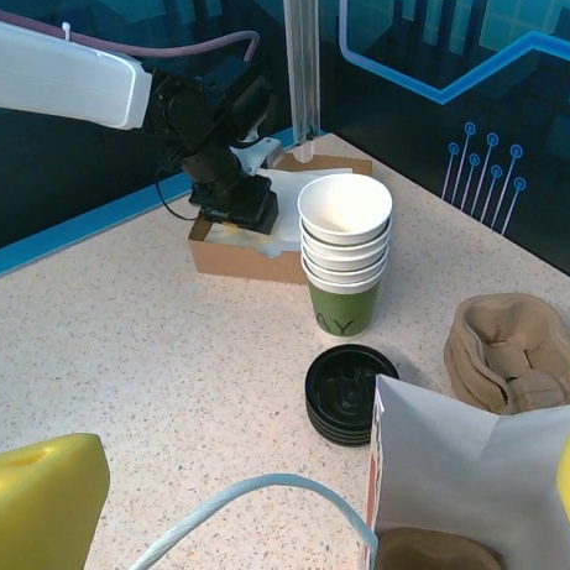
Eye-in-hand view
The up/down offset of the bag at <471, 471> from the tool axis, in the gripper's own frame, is 13.0 cm down.
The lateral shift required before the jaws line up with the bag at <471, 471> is 7.5 cm right.
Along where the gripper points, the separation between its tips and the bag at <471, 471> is 11.4 cm.
